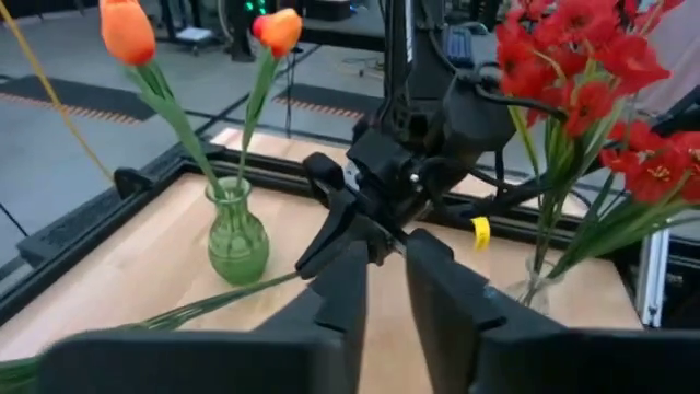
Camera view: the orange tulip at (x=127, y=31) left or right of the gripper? Left.
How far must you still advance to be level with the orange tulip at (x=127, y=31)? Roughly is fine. 0.16 metres.
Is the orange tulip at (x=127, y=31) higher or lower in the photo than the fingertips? Higher.
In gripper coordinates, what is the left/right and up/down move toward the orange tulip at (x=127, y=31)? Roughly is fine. 0.16 metres left and 0.08 metres up.
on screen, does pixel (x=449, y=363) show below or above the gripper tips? Below.
